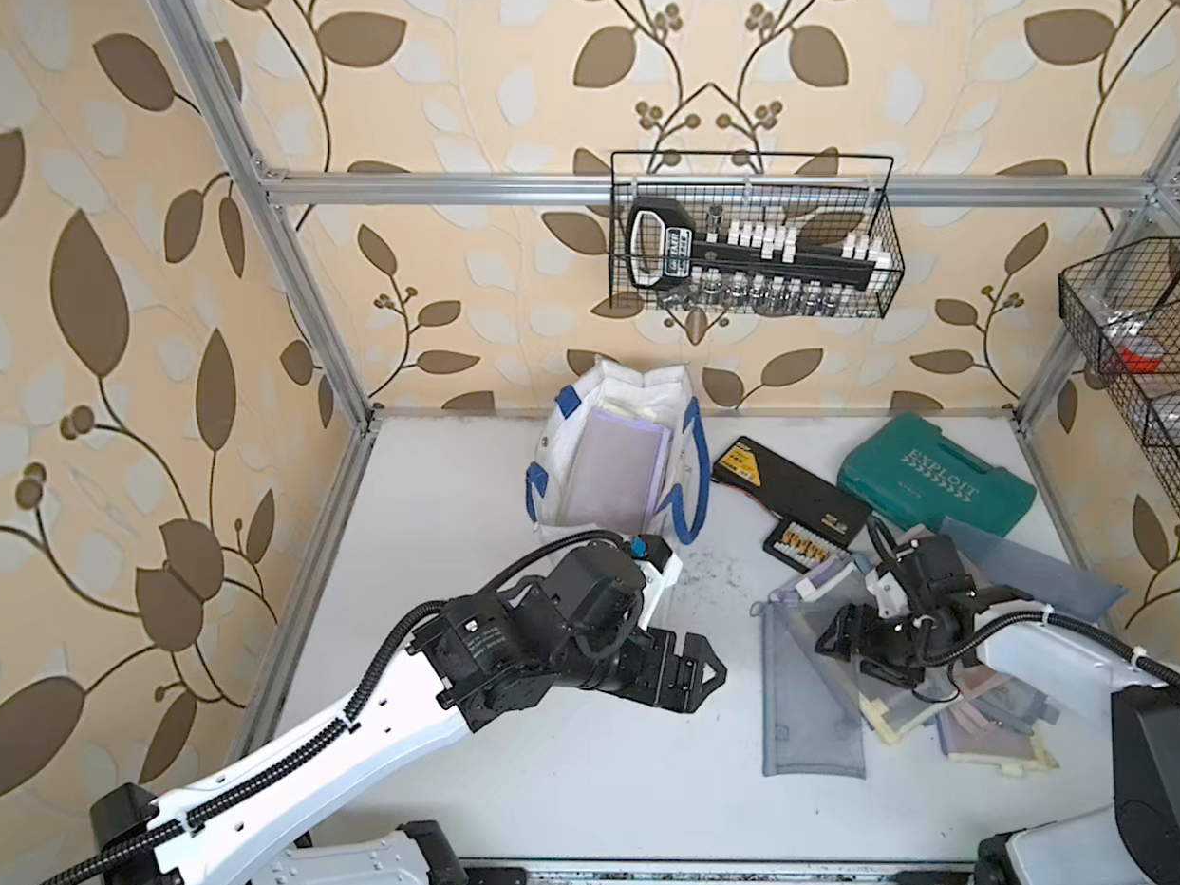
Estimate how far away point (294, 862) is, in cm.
52.8
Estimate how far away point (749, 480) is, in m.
1.115
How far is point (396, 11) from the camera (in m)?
0.800
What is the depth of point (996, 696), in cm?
87.8
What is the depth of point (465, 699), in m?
0.456
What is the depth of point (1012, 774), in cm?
83.3
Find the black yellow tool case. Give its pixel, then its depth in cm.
(816, 519), 106.2 cm
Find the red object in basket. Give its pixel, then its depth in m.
(1141, 354), 0.823 m
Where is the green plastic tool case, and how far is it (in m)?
(908, 468), 1.092 m
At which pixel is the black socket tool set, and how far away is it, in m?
(675, 251), 0.864 m
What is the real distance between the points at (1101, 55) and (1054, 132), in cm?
9.0
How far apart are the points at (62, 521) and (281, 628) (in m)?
0.418
